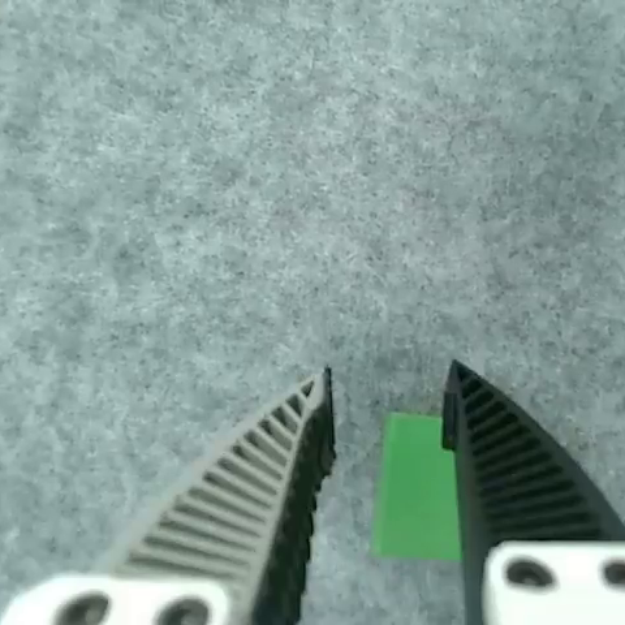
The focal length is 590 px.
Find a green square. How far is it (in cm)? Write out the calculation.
Pixel: (416, 514)
Opposite edges: (415, 558), (423, 415)
Span in pixels = sqrt((423 - 415)^2 + (558 - 415)^2) = 143 px
Physical span: about 3.6 cm
Distance = focal length * physical span / span in pixels = 590 * 3.6 / 143 = 14.9 cm
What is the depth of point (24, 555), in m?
0.14
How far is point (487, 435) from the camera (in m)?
0.11
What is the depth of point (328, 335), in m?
0.16
